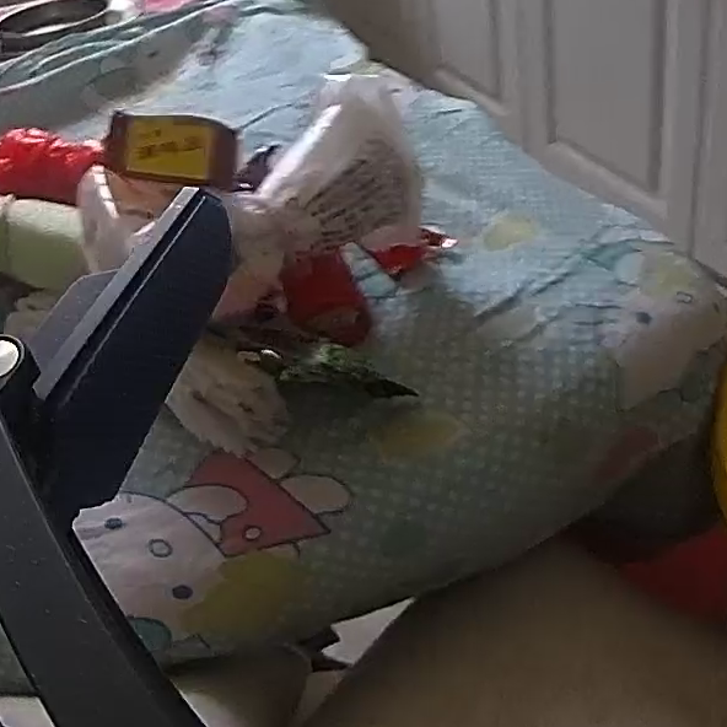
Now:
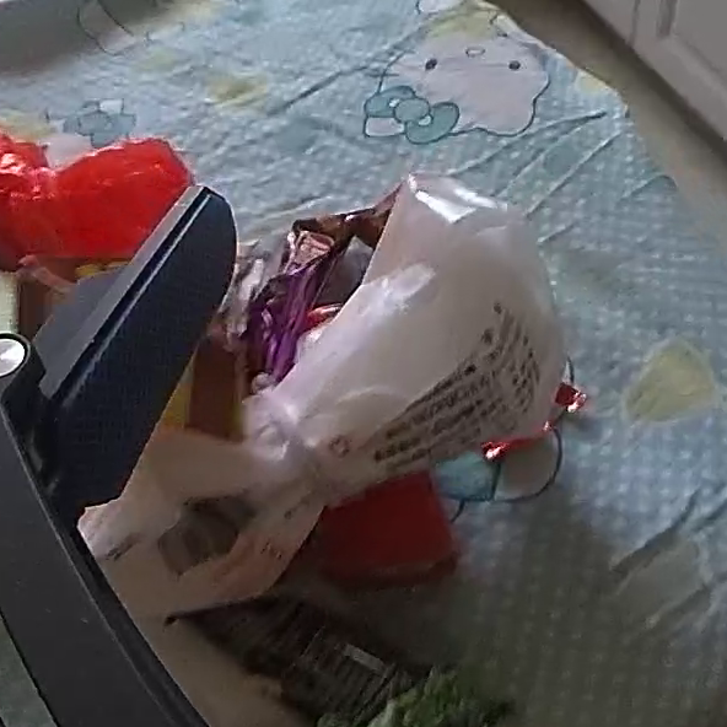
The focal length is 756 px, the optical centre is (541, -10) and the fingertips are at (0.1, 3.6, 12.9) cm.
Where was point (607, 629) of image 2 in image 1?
[474, 350]
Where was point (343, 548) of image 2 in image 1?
[297, 300]
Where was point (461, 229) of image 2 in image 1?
[353, 87]
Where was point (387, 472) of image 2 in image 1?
[320, 227]
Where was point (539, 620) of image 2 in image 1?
[429, 350]
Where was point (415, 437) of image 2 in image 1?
[336, 199]
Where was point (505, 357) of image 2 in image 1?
[383, 159]
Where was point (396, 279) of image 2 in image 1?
[319, 116]
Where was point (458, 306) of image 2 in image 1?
[354, 127]
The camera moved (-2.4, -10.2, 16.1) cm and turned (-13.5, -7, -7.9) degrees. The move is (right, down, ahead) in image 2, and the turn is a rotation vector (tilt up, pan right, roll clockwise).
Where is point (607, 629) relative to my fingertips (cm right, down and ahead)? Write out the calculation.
In image 1: (474, 350)
Lens distortion: too large to triangulate
Depth ≈ 15.3 cm
Right of the camera ≈ 1.8 cm
Down from the camera ≈ 17.8 cm
Offset = (right, down, depth) − fingertips = (1.8, 17.8, 15.3) − (0.1, 3.6, 12.9) = (1.7, 14.2, 2.4) cm
If I closed now, would that point be between the fingertips? no
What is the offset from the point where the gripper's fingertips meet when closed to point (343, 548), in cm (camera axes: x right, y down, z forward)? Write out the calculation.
In image 1: (297, 300)
Lens distortion: too large to triangulate
Depth ≈ 15.3 cm
Right of the camera ≈ -5.2 cm
Down from the camera ≈ 14.6 cm
Offset = (right, down, depth) − fingertips = (-5.2, 14.6, 15.3) − (0.1, 3.6, 12.9) = (-5.3, 11.0, 2.4) cm
If I closed now, would that point be between the fingertips? no
